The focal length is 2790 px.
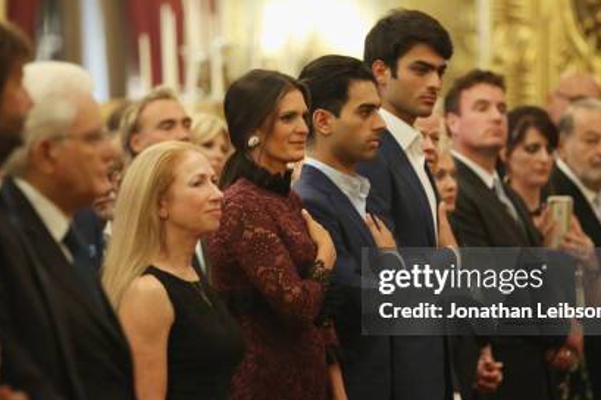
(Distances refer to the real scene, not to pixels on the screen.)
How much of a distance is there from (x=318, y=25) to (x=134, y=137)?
3.90 meters

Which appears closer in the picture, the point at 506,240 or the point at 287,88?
the point at 287,88

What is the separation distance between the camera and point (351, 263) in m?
7.93

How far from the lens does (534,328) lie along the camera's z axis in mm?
9511

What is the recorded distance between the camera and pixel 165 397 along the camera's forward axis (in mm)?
6518

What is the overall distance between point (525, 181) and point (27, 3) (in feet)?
11.9

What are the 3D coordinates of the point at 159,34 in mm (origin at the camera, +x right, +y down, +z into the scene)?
(-708, -830, 13995)

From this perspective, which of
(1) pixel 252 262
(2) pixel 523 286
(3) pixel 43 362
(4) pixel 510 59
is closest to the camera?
(3) pixel 43 362

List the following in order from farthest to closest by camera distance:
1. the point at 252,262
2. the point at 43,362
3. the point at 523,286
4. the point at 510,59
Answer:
1. the point at 510,59
2. the point at 523,286
3. the point at 252,262
4. the point at 43,362

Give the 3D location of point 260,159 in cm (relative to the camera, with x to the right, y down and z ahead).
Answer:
(-11, -11, 767)

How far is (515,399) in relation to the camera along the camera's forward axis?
949cm

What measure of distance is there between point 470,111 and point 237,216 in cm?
248

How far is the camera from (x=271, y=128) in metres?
7.62

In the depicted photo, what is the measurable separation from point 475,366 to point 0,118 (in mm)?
3941

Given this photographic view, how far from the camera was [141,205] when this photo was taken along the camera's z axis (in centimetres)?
679

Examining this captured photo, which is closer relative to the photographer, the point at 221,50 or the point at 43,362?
the point at 43,362

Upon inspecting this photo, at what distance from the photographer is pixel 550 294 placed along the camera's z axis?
9578 mm

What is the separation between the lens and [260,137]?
7.66 m

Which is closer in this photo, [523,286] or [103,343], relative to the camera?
[103,343]

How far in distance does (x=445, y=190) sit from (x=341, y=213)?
1391mm

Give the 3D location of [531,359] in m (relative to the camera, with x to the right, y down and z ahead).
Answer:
(0.79, 0.54, 9.54)

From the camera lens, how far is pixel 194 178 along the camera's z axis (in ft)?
22.4

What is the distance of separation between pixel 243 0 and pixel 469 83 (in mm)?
3688
